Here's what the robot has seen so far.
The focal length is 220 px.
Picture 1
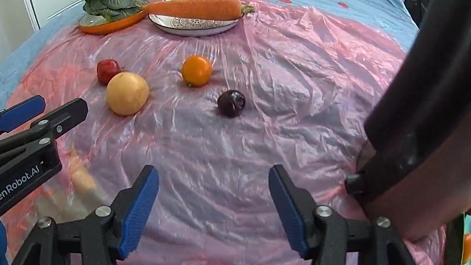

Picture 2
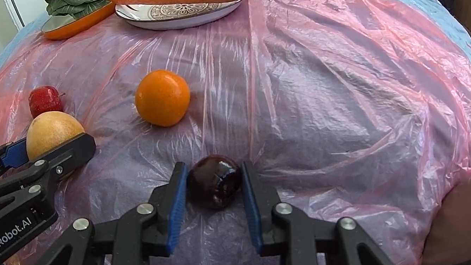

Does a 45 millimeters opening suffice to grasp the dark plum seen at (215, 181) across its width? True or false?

true

